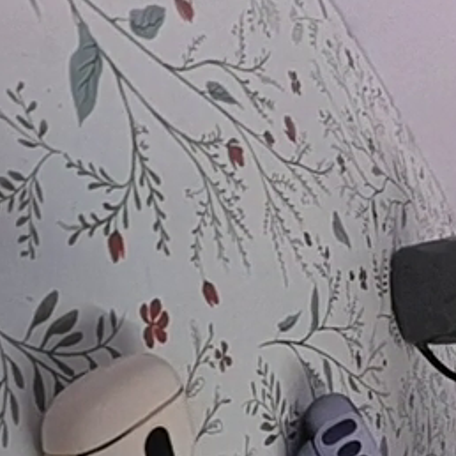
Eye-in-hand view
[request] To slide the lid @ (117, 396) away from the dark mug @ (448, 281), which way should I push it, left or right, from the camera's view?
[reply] left
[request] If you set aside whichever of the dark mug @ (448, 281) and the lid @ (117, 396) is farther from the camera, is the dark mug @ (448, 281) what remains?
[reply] no
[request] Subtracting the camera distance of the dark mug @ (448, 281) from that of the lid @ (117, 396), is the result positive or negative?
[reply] negative
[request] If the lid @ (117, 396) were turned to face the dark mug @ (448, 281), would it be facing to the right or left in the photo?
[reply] right
